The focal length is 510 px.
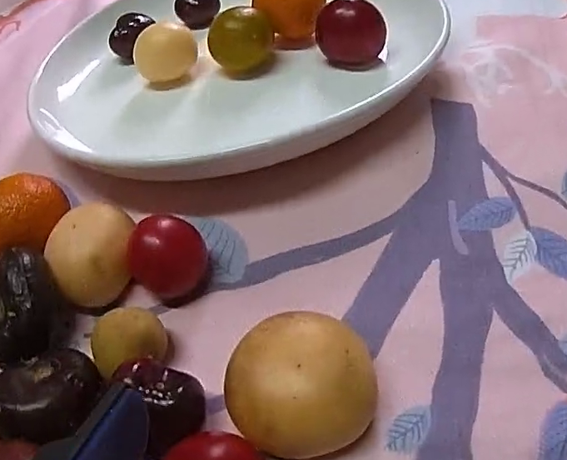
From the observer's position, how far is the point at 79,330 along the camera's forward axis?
195mm

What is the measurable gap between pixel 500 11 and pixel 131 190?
27.8 centimetres

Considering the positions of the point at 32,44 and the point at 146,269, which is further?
the point at 32,44

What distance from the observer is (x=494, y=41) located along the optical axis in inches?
11.58

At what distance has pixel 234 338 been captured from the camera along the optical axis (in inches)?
7.25

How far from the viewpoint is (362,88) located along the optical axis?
26.6cm

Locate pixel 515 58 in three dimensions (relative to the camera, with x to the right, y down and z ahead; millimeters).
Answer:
(139, -107, 279)

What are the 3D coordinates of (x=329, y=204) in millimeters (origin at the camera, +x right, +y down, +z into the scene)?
(20, -11, 222)

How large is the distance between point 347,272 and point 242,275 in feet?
0.137

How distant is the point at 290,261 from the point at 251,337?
5.9 centimetres

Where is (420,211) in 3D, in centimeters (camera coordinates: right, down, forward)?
(5.8, -0.8, 21.0)

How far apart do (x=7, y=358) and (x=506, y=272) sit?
195mm

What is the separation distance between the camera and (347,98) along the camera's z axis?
261 millimetres

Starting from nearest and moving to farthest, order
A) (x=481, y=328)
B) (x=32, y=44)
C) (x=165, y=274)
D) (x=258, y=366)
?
(x=258, y=366) → (x=481, y=328) → (x=165, y=274) → (x=32, y=44)

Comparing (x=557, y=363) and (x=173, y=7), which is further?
(x=173, y=7)

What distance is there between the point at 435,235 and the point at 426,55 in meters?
0.106

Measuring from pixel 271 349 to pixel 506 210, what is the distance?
121mm

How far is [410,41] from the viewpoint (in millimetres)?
279

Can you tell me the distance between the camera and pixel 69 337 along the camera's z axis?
19.2 centimetres

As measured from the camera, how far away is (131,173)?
0.218 m

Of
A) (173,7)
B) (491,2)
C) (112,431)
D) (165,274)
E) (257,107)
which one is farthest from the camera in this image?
(173,7)

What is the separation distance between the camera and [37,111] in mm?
263

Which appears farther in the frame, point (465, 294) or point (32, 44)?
point (32, 44)
